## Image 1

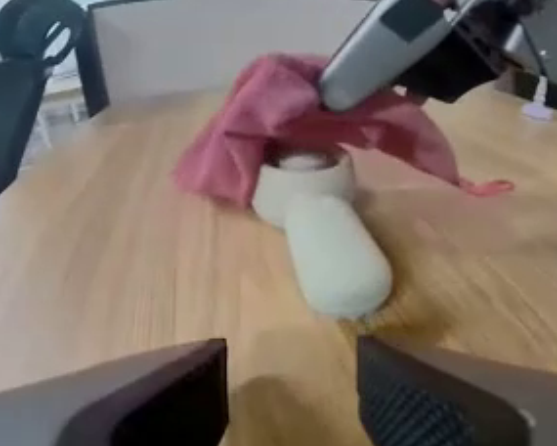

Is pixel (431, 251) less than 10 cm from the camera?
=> no
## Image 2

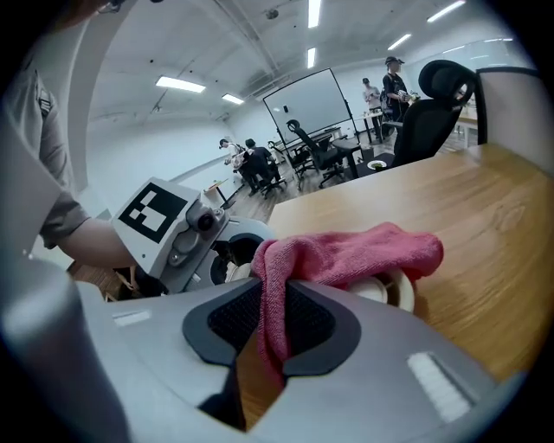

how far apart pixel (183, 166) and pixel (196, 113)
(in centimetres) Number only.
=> 218.1
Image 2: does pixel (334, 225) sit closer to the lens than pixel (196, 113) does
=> yes
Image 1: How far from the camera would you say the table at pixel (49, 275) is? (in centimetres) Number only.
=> 16.1
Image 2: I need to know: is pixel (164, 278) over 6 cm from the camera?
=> yes
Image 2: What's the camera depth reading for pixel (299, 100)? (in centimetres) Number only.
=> 169.2
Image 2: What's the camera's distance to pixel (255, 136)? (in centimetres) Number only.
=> 494.7
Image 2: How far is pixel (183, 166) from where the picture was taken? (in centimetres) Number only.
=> 298.2
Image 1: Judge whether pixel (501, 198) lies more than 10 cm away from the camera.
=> yes
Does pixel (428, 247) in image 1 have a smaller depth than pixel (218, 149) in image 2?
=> yes
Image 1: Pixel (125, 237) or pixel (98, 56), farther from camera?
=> pixel (98, 56)
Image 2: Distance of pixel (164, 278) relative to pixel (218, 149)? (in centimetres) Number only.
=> 542.2
